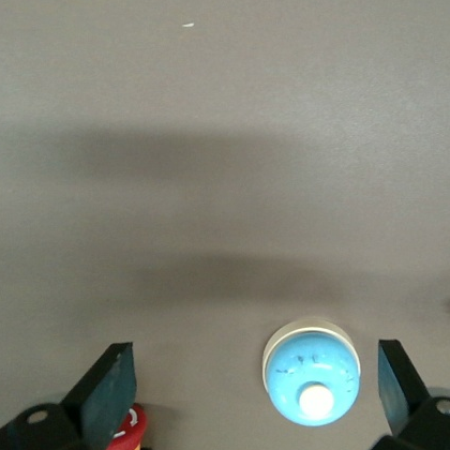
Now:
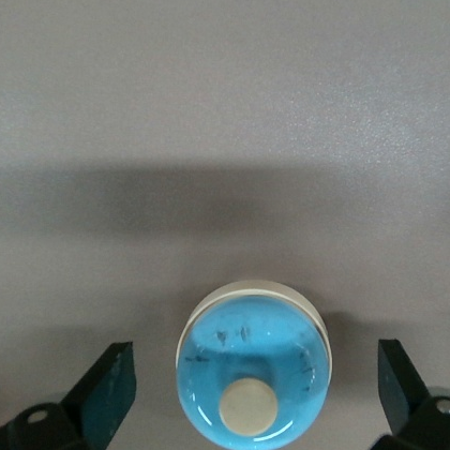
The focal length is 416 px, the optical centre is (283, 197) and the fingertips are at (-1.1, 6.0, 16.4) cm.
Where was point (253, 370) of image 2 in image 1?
[318, 379]
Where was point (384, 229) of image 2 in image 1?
[394, 290]
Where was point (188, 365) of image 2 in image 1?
[278, 374]
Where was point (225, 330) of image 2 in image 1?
[302, 355]
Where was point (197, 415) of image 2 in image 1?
[284, 404]
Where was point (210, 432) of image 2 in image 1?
[291, 414]
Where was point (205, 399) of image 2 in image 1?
[289, 394]
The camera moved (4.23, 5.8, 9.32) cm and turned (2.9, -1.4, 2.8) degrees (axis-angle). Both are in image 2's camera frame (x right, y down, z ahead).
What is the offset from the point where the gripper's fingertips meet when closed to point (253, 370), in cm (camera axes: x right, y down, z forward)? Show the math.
In image 1: (318, 379)
Lens distortion: small
Corrected for the turn = (318, 379) rotated by (-2.9, 1.4, -2.8) degrees = (339, 403)
Disparity in x = 339 - 253 = 86 px
Pixels from centre = 339 - 283 = 56 px
Depth = (focal length * move right - pixels from centre * move ahead) / disparity = (416 * 4.23 - 56 * 9.32) / 86 = (1759.68 - 521.92) / 86 = 1237.76 / 86 = 14.4 cm
Right of the camera = (x - centre x) * depth / focal length = (253 - 283) * 14.4 / 416 = -1.0 cm
Down from the camera = (y - centre y) * depth / focal length = (370 - 197) * 14.4 / 416 = 6.0 cm
Offset = (right, down, depth) - fingertips = (-1.0, 6.0, 14.4) - (-1.1, 6.0, 16.4) = (0.1, 0.0, -2.0) cm
Between the fingers? yes
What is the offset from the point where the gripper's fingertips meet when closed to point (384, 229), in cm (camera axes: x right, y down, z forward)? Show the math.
In image 1: (394, 290)
Lens distortion: small
Corrected for the turn = (394, 290) rotated by (-2.9, 1.4, -2.8) degrees = (411, 307)
Disparity in y = 307 - 229 = 78 px
Pixels from centre = 307 - 197 = 110 px
Depth = (focal length * move down - pixels from centre * move ahead) / disparity = (416 * 5.8 - 110 * 9.32) / 78 = (2412.8 - 1025.2) / 78 = 1387.6 / 78 = 17.8 cm
Right of the camera = (x - centre x) * depth / focal length = (384 - 283) * 17.8 / 416 = 4.3 cm
Down from the camera = (y - centre y) * depth / focal length = (229 - 197) * 17.8 / 416 = 1.4 cm
Offset = (right, down, depth) - fingertips = (4.3, 1.4, 17.8) - (-1.1, 6.0, 16.4) = (5.4, -4.6, 1.4) cm
Between the fingers? no
